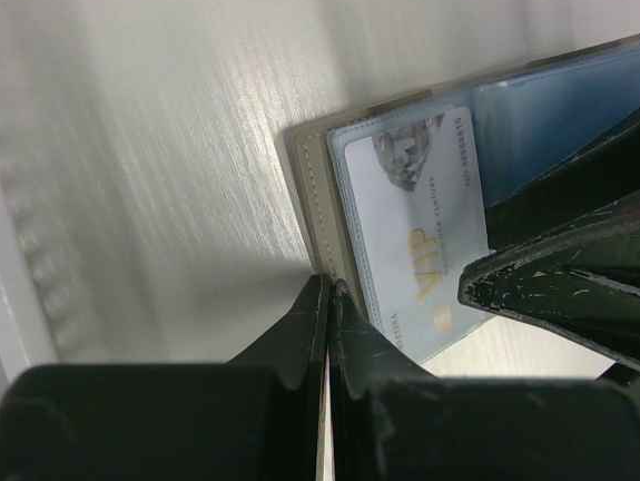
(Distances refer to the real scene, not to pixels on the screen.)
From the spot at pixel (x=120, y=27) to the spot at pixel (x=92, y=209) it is 48mm.
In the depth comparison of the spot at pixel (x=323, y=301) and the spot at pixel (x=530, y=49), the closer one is the spot at pixel (x=323, y=301).
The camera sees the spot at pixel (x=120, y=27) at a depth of 110mm.
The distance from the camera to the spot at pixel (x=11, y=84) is 103mm.
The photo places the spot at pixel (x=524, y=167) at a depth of 166mm.
